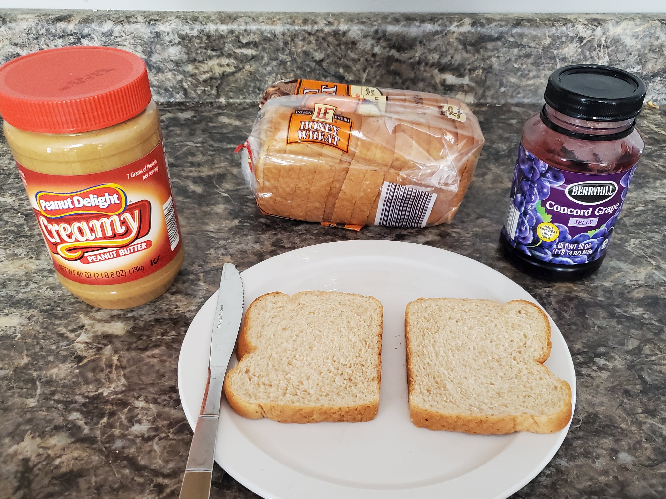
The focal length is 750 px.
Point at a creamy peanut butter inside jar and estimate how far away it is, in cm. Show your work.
Position in the image: (94, 170)
Endpoints: (53, 51), (139, 304)
Size in the image = sqrt((139 - 53)^2 + (304 - 51)^2) = 267 px
Real size: about 18.0 cm
Distance = focal length * real size / size in the image = 750 * 18.0 / 267 = 50.6 cm
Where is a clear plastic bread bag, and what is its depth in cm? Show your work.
Position in the image: (360, 153)
Endpoints: (241, 149), (475, 158)
Size in the image = sqrt((475 - 241)^2 + (158 - 149)^2) = 234 px
Real size: about 20.2 cm
Distance = focal length * real size / size in the image = 750 * 20.2 / 234 = 64.7 cm
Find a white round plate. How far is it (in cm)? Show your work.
Position in the image: (389, 440)
Endpoints: (195, 319), (529, 478)
Size in the image = sqrt((529 - 195)^2 + (478 - 319)^2) = 370 px
Real size: about 23.8 cm
Distance = focal length * real size / size in the image = 750 * 23.8 / 370 = 48.2 cm
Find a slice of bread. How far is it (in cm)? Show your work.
Position in the image: (482, 368)
Endpoints: (406, 331), (570, 408)
Size in the image = sqrt((570 - 406)^2 + (408 - 331)^2) = 181 px
Real size: about 12.6 cm
Distance = focal length * real size / size in the image = 750 * 12.6 / 181 = 52.2 cm
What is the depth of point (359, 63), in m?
0.823
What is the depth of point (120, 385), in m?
0.530
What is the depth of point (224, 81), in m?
0.841
